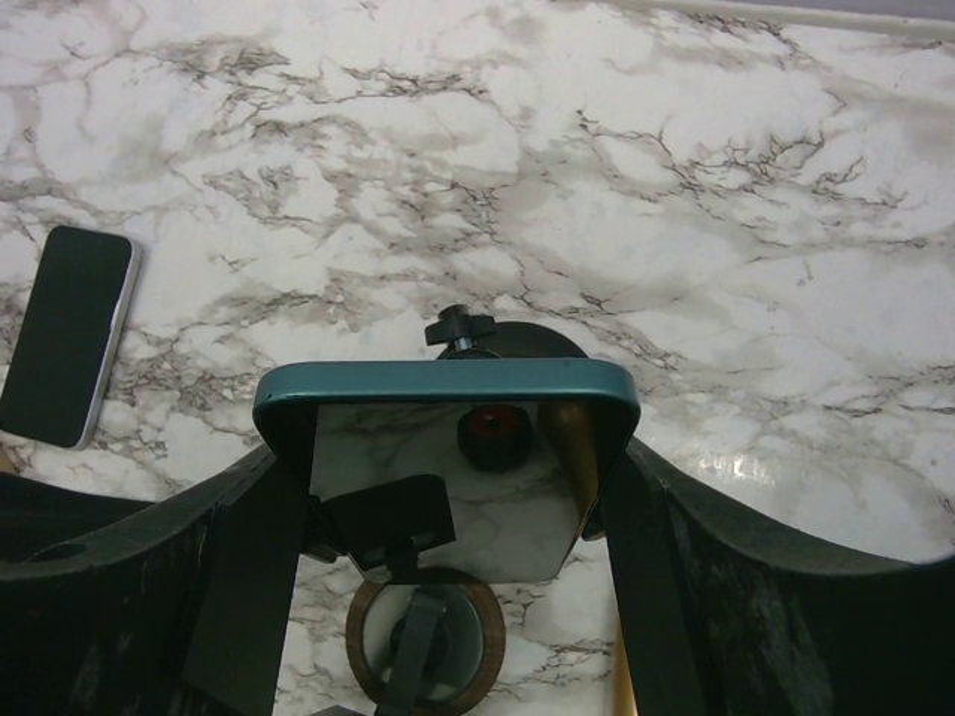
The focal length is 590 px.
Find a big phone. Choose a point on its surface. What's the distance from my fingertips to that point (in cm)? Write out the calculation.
Where the fingertips would meet: pixel (457, 438), depth ≈ 14.9 cm
Big phone: pixel (463, 466), depth ≈ 12.3 cm
Ahead = object depth - fingertip depth = 12.3 - 14.9 = -2.6 cm
Right of the fingertips ≈ 0.2 cm
Down from the fingertips ≈ 0.2 cm
Distance = √(ahead² + right² + down²) = √((-2.6)² + 0.2² + 0.2²) = 2.6 cm
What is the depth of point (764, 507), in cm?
32.7
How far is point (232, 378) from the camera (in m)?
0.38
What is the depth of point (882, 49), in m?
0.35
